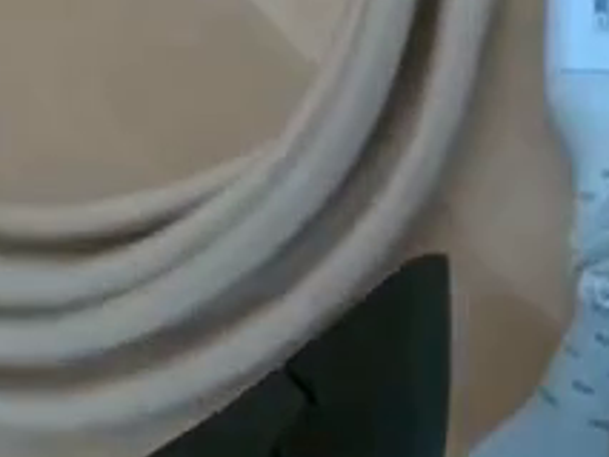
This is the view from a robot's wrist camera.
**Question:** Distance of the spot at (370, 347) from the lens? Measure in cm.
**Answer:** approximately 7.9 cm

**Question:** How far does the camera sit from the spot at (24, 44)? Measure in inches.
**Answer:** approximately 5.8 in

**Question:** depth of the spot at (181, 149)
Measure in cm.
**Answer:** approximately 13.7 cm

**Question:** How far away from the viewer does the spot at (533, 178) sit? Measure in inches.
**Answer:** approximately 4.7 in

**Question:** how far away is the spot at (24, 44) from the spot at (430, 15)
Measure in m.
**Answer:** approximately 0.062 m

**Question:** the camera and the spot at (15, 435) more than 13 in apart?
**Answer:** no

